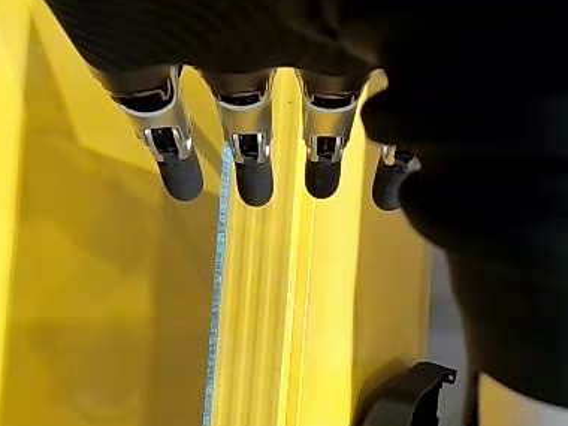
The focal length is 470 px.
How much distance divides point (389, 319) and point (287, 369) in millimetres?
222

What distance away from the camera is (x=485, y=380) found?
66mm

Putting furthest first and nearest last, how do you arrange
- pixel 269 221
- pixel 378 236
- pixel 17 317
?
1. pixel 17 317
2. pixel 378 236
3. pixel 269 221

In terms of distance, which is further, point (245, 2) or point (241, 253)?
point (241, 253)

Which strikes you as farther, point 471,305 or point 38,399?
point 38,399

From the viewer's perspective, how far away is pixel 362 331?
1.172 feet

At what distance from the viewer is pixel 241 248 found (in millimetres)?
255

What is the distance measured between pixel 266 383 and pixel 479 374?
0.18m

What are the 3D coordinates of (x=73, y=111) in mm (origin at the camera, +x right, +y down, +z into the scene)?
(-255, -120, 597)

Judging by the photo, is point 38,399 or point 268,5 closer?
point 268,5

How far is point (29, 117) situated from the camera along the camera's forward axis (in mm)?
540

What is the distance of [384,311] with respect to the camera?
42.2cm

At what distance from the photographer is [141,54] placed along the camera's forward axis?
0.09 m

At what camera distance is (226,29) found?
8.4 cm

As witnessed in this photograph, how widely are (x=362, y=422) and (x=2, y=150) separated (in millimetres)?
454

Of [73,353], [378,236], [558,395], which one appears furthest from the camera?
[73,353]

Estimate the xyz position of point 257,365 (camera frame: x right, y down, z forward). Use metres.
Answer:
(-0.014, 0.081, 0.239)

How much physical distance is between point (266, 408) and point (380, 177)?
0.14 metres

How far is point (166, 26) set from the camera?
3.38 inches

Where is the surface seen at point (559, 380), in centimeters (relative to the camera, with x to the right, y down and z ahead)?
(3.6, 2.2, 5.8)

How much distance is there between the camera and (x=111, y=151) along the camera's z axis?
2.125ft

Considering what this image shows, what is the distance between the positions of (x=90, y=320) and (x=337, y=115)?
0.55 m

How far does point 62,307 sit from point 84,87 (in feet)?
0.90
